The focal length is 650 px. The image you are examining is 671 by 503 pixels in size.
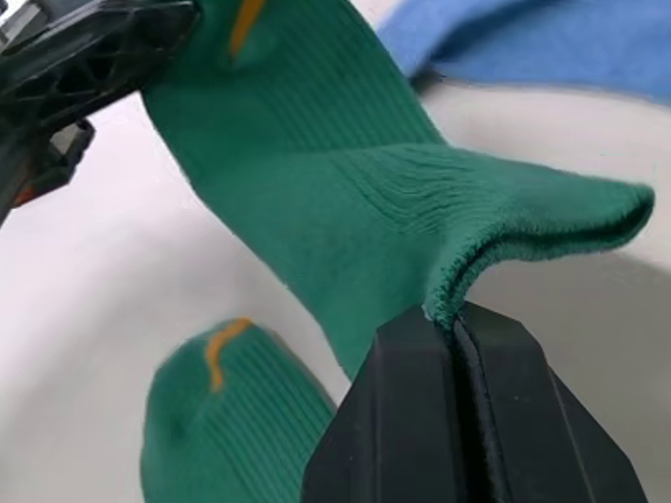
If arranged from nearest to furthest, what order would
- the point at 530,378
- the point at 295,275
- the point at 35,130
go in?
the point at 530,378
the point at 295,275
the point at 35,130

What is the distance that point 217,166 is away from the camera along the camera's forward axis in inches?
8.86

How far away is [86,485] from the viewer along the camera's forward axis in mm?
293

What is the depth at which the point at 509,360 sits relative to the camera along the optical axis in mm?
72

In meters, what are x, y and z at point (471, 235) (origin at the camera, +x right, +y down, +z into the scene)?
(0.020, -0.002, 0.094)

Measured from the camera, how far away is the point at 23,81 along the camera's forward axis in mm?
223

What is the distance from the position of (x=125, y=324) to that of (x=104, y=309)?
0.030m

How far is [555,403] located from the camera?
0.219 ft

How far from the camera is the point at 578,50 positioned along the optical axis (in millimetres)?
248

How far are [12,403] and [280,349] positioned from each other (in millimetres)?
205

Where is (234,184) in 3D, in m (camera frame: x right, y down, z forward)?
(-0.033, -0.022, 0.218)

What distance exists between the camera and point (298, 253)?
181mm

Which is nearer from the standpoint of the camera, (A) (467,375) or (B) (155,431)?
(A) (467,375)

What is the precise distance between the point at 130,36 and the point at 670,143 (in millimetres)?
183

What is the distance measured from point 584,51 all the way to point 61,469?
11.71 inches

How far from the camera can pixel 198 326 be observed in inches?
11.99

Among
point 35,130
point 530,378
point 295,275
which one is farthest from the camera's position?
point 35,130

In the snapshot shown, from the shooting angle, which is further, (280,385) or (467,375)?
(280,385)

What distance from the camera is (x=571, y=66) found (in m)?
0.246

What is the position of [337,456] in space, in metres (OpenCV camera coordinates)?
(0.000, 0.021, 0.065)

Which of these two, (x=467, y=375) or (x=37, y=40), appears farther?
(x=37, y=40)

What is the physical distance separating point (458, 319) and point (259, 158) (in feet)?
0.473
